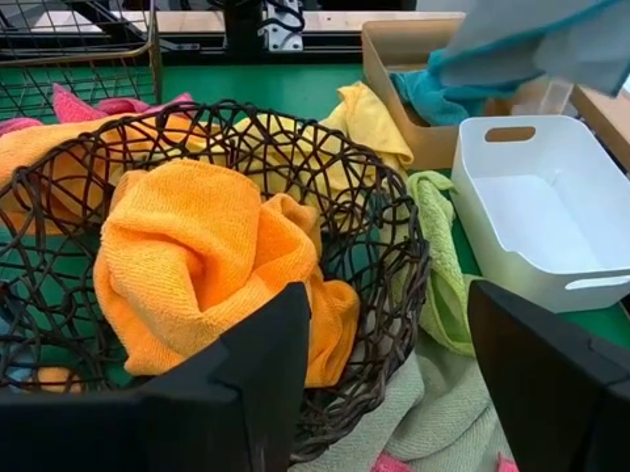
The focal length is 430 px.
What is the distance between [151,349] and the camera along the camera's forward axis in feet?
0.892

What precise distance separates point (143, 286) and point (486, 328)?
19.2cm

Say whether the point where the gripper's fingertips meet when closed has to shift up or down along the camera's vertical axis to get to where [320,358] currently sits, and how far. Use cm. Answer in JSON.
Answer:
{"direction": "down", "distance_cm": 6.8}

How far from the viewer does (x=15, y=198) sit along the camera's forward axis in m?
0.326

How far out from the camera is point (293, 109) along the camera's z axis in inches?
22.65

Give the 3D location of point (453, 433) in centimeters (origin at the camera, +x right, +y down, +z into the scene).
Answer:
(8.8, 12.5, 26.2)

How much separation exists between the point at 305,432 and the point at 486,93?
0.413 meters

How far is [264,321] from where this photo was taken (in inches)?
3.22

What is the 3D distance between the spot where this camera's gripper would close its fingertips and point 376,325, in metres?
0.221

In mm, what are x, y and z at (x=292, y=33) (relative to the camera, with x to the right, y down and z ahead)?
(-35, -315, 661)

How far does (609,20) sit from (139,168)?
16.08 inches

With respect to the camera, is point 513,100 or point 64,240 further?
point 513,100

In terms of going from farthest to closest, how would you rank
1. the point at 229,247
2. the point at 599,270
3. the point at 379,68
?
the point at 379,68 > the point at 599,270 > the point at 229,247

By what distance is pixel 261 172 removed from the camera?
16.54 inches

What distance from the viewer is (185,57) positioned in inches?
25.37

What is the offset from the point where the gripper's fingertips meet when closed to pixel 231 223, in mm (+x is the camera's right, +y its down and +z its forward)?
(-69, -26, 157)

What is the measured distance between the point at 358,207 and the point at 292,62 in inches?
14.56

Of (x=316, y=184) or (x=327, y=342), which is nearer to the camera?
(x=327, y=342)

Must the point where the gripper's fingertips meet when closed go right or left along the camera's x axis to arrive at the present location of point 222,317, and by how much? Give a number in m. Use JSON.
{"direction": "left", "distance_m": 0.069}

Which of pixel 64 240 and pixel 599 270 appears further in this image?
pixel 64 240

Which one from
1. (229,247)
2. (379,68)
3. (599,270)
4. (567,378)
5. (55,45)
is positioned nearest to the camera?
(567,378)

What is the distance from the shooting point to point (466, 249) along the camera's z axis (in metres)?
0.421

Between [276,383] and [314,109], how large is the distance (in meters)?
0.537

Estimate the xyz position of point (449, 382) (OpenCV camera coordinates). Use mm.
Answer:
(94, 102, 290)

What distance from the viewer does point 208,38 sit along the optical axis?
2.208ft

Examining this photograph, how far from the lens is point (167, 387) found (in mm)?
60

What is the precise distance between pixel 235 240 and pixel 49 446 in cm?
22.9
